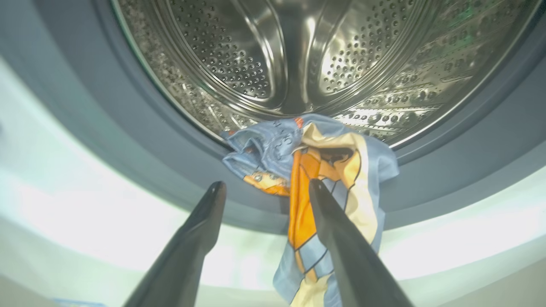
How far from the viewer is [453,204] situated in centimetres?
15.8

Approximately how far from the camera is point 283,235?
0.172 meters

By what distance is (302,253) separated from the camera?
0.487ft

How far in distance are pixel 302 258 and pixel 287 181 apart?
5.8cm

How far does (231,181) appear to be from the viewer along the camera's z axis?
0.165m

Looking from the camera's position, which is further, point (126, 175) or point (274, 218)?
point (274, 218)

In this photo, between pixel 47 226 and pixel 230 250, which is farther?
pixel 230 250

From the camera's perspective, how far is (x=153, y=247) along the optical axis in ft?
0.525

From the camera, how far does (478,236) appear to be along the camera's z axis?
0.607 ft

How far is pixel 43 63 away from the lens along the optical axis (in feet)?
0.244

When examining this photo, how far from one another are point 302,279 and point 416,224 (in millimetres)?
108

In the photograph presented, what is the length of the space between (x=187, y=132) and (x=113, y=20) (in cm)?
8.1

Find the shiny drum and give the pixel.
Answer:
(290, 51)

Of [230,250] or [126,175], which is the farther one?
[230,250]

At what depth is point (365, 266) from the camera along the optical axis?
61 millimetres

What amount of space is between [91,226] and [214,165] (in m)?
0.091

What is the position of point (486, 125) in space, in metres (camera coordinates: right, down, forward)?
(0.166, -0.018, 0.155)

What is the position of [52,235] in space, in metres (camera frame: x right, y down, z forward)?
(-0.150, 0.059, 0.135)
